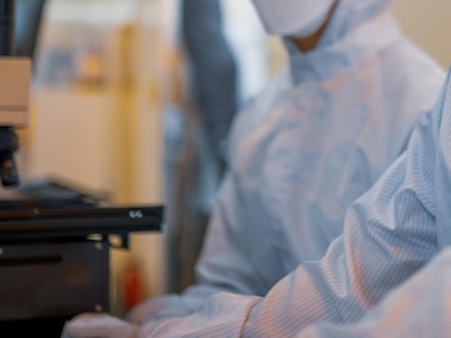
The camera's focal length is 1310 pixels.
Estimate how far from the lens the white hooded coverall at 315,90 is.
A: 3.0 meters
B: 1.9 meters
B: 1.9 meters
how far away is the white glove at 162,307 from the camera in this shot
A: 2.6 meters
B: 1.5 meters
B: 1.5 meters
In this image, which is closer: the spot at 41,243 or the spot at 296,151?
A: the spot at 296,151
B: the spot at 41,243
B: the spot at 41,243
